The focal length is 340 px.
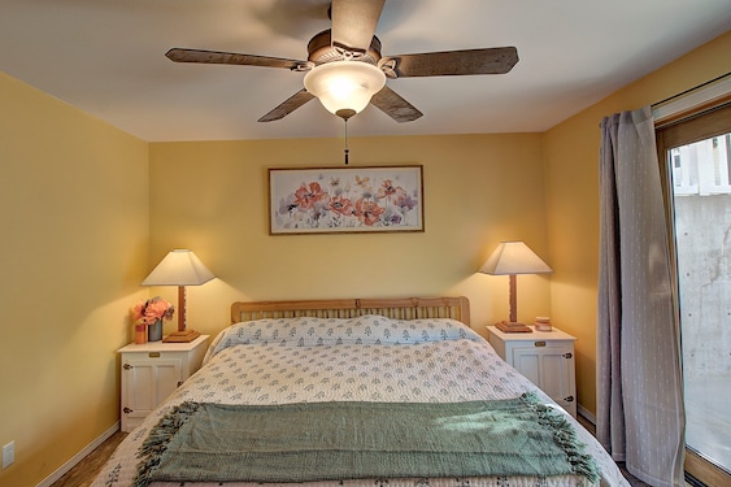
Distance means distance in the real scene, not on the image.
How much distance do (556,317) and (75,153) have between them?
4.19 metres

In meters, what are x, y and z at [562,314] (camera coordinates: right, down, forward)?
(1.78, 0.64, 3.20)

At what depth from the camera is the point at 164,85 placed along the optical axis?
2037 millimetres

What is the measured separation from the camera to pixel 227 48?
1.70 metres

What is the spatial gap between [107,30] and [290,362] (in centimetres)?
215

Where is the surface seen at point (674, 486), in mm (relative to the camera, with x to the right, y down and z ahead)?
(1780, 1399, 2116)

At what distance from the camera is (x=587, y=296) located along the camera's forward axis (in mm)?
2873

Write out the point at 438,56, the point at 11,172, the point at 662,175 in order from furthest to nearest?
the point at 662,175
the point at 11,172
the point at 438,56

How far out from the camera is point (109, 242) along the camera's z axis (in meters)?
2.69

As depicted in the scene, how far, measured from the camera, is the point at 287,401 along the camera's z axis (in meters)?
1.85

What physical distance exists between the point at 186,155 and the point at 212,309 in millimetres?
1514

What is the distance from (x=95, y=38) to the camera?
155cm

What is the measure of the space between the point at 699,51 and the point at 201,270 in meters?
3.67

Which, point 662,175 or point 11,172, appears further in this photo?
point 662,175

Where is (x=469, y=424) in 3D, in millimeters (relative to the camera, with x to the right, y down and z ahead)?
(463, 811, 1596)

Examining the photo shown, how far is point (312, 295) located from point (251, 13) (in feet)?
7.78

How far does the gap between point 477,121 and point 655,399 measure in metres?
2.30

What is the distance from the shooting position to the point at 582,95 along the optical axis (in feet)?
8.23

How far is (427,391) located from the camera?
1971 mm

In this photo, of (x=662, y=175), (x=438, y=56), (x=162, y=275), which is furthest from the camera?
(x=162, y=275)

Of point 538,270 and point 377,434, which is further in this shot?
point 538,270

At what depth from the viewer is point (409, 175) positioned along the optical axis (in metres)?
3.29

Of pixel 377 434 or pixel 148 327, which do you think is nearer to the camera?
pixel 377 434
